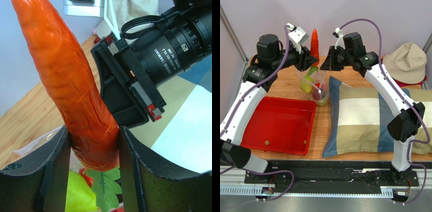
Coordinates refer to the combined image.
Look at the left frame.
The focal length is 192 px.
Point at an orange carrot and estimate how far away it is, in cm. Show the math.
Location: (76, 84)
Edge pixels: (46, 91), (91, 70)
Apparent span = sqrt((91 - 46)**2 + (91 - 70)**2) = 50 px
Physical span ~ 2.9 cm
Distance from the camera = focal length * physical span / apparent span = 192 * 2.9 / 50 = 11.1 cm
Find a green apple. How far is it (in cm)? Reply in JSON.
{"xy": [80, 194], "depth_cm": 33.3}
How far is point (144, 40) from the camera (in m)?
0.189
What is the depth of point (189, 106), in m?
0.417
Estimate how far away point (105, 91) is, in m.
0.212
